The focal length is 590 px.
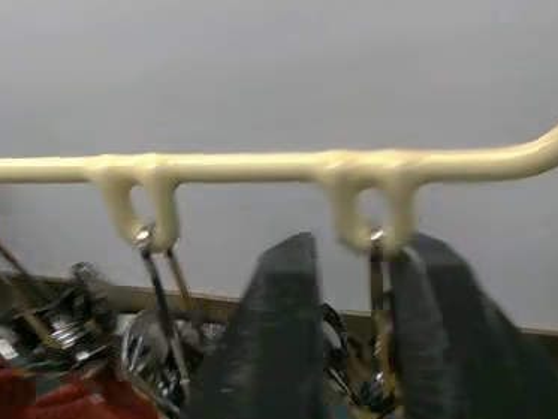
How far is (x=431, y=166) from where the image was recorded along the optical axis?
4.03 inches

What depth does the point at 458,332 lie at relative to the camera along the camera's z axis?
0.070 metres

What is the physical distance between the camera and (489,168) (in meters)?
0.101

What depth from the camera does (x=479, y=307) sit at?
7.5 cm

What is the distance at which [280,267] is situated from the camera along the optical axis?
0.275 ft

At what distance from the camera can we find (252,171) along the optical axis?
108 millimetres

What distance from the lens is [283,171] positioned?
0.348 ft
